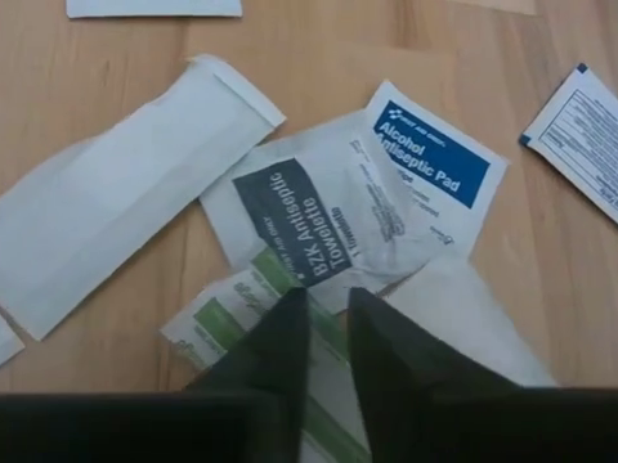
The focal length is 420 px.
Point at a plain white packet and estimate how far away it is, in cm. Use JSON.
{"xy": [44, 245], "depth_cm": 9.8}
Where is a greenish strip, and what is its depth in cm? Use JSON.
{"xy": [213, 315], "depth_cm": 10.2}
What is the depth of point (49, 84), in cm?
11.1
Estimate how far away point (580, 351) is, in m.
0.121
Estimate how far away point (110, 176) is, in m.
0.105
